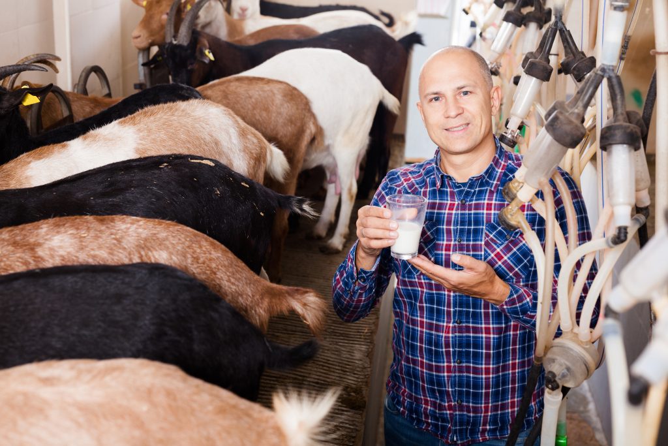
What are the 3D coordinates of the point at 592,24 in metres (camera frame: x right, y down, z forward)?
(0.73, -0.56, 1.88)

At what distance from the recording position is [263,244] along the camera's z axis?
91.9 inches

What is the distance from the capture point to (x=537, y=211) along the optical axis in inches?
64.8

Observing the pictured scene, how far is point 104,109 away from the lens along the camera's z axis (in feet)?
11.5

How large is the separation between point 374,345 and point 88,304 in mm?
2196

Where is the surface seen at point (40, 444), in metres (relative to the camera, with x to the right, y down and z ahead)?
(-0.44, 0.33, 1.00)

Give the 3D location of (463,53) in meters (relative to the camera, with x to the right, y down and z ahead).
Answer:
(0.35, -0.46, 1.81)

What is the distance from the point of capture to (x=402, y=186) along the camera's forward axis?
6.30 ft

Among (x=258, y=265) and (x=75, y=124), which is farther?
(x=75, y=124)

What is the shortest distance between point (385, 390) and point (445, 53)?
7.68 ft

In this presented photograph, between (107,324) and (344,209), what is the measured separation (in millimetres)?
3298

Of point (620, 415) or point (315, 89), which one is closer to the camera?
point (620, 415)

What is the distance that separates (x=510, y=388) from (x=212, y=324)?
89 cm

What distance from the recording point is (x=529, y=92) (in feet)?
5.67

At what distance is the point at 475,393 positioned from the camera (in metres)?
1.78

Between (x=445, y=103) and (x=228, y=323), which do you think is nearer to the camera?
(x=228, y=323)

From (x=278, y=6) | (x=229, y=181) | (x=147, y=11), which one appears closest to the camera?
(x=229, y=181)

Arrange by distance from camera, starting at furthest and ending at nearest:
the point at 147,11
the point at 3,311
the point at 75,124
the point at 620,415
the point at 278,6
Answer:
the point at 278,6 → the point at 147,11 → the point at 75,124 → the point at 3,311 → the point at 620,415

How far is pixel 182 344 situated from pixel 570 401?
2.62 m

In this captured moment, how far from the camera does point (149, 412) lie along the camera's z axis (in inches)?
41.1

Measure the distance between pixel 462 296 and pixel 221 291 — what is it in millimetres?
642

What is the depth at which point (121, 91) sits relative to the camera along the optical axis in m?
5.54

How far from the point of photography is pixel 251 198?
226cm
